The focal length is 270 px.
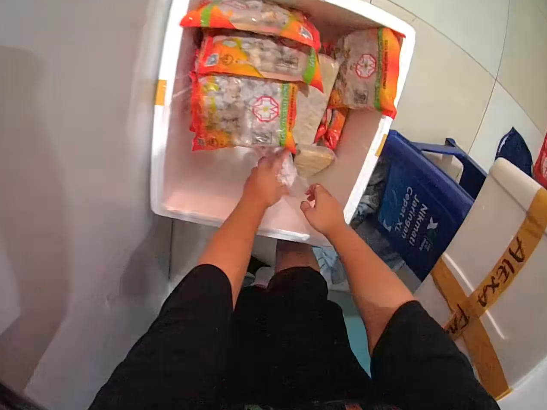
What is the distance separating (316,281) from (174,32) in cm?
60.4

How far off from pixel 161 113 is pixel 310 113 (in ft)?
1.01

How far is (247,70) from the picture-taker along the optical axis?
406mm

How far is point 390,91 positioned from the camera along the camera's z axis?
1.287 ft

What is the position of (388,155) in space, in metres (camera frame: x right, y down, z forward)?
(0.377, -0.161, 0.799)

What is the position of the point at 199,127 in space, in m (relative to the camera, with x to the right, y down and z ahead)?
(-0.147, -0.160, 0.509)

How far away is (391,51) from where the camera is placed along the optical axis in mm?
370

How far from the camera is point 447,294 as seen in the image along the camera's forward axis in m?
0.41

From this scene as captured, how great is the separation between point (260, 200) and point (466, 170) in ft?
2.56

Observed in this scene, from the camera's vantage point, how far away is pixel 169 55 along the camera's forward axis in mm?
369

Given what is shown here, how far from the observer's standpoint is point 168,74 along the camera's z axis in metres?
0.39

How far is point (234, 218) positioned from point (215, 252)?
78mm

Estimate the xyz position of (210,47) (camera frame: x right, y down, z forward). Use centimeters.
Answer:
(-10.6, -28.3, 40.6)

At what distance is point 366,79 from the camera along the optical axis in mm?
423

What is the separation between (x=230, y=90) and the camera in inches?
18.41

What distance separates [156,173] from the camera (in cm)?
48.6
